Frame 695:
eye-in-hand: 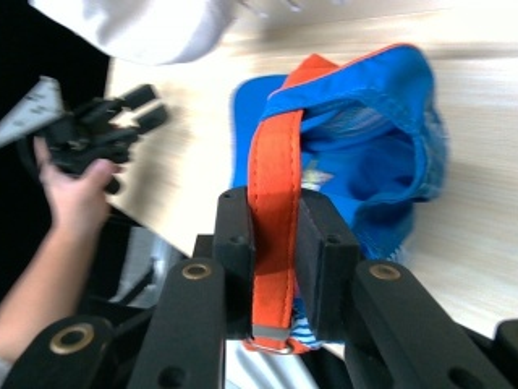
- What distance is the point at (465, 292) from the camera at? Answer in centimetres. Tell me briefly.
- The depth of the point at (465, 292) is 21.3 cm.
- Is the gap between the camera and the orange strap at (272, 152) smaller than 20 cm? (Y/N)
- Y
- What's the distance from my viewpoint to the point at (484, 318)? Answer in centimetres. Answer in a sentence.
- Measured from the camera, the point at (484, 318) is 20.6 cm away.
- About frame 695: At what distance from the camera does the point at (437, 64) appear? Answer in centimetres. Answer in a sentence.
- Seen from the camera, the point at (437, 64) lies at a depth of 22.7 cm.
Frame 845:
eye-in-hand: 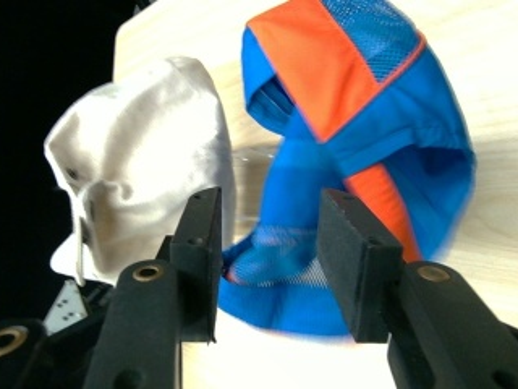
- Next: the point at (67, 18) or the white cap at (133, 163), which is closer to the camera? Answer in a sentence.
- Looking at the point at (67, 18) and the white cap at (133, 163), what sits nearer the lens is the white cap at (133, 163).
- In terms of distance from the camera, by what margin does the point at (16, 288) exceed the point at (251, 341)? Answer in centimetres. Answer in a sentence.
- The point at (16, 288) sits deeper in the scene than the point at (251, 341), by 63.8 cm.
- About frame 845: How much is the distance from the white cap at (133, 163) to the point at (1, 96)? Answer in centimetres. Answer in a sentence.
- The 3D distance between the white cap at (133, 163) and the point at (1, 96) comes to 107.4 cm.
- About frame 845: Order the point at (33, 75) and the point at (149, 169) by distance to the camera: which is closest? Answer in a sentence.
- Of the point at (33, 75) and the point at (149, 169), the shallower in depth is the point at (149, 169).
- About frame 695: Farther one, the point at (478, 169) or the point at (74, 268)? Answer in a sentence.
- Of the point at (478, 169) and the point at (74, 268), the more remote from the camera is the point at (74, 268).
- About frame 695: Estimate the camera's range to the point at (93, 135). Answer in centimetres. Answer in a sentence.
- The point at (93, 135) lies at roughly 39.6 cm from the camera.
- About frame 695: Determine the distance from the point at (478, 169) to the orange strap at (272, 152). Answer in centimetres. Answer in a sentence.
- The estimated distance from the orange strap at (272, 152) to the point at (478, 169) is 16.4 cm.
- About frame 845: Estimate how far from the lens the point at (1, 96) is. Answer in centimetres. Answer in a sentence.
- Relative to the camera, the point at (1, 96) sits at a depth of 100.0 cm.
